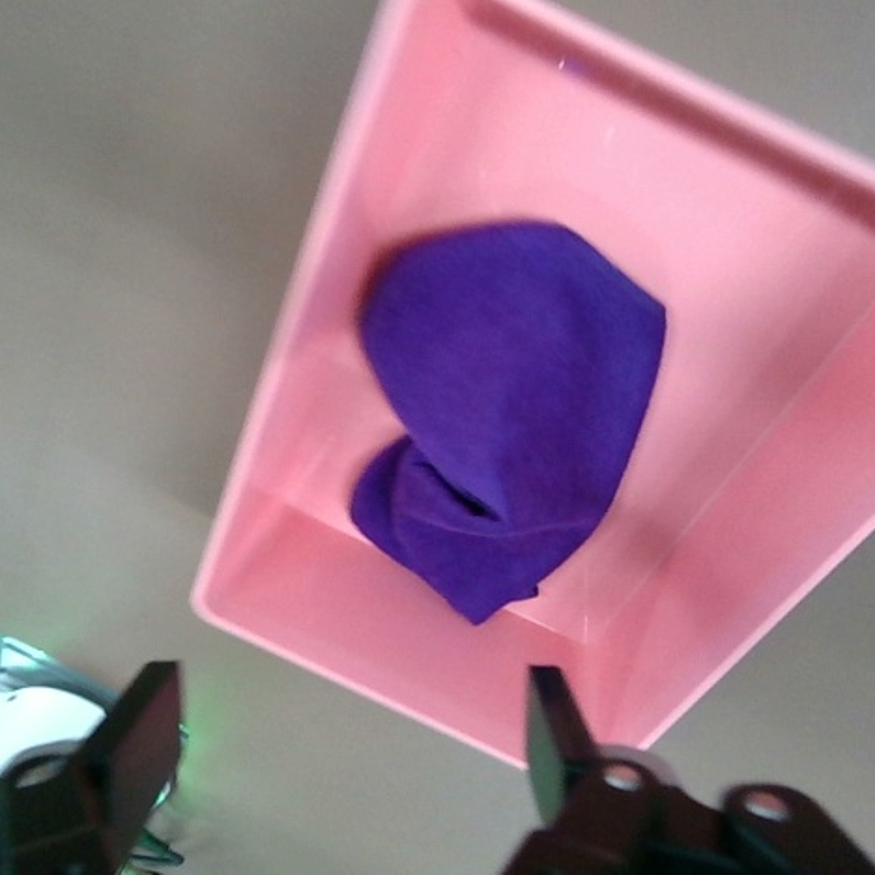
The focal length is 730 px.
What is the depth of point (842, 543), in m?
0.285
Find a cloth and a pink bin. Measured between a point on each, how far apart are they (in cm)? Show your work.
Cloth: pixel (513, 350), depth ~ 35.4 cm
Pink bin: pixel (829, 294), depth ~ 33.1 cm
Difference in the image plane ~ 14.5 cm
Depth difference = 35.4 - 33.1 = 2.3 cm
Total distance = sqrt(difference in the image plane**2 + depth difference**2) = sqrt(14.5**2 + 2.3**2) = 14.7 cm
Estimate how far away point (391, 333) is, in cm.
37.2
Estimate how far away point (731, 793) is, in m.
0.106
